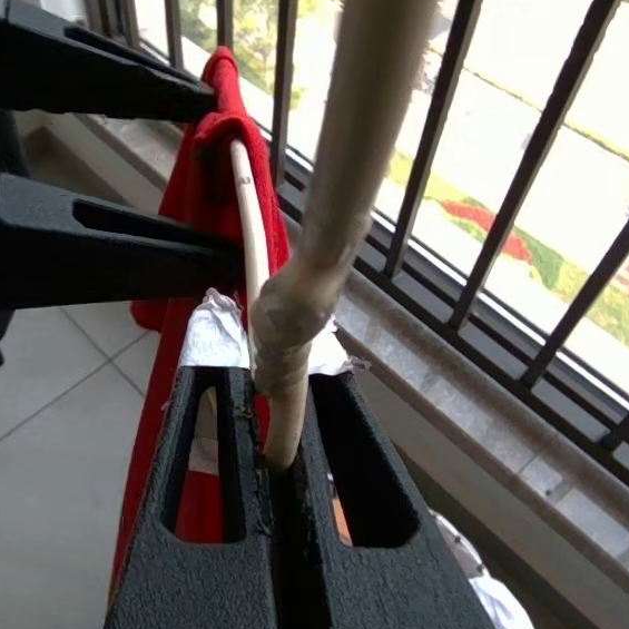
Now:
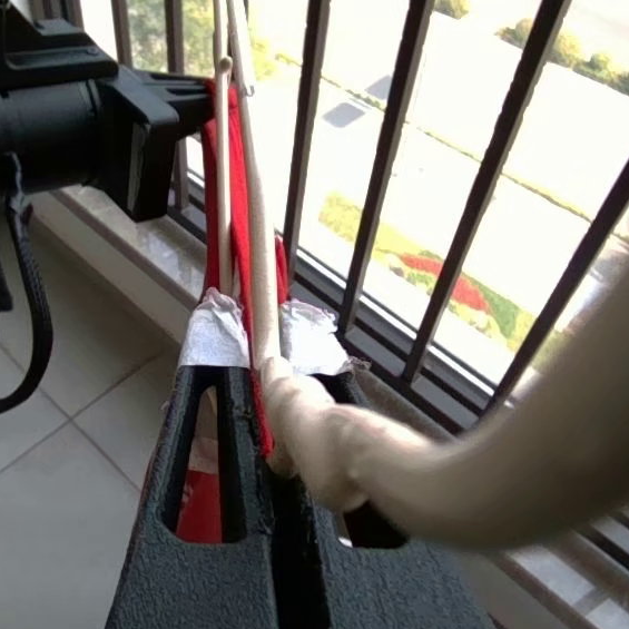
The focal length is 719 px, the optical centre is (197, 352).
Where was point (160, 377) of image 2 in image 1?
hidden
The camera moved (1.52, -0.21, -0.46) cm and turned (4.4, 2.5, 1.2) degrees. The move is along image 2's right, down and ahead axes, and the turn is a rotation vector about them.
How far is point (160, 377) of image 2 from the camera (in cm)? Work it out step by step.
Match in image 1: hidden, so can't triangulate
Depth ≈ 151.2 cm
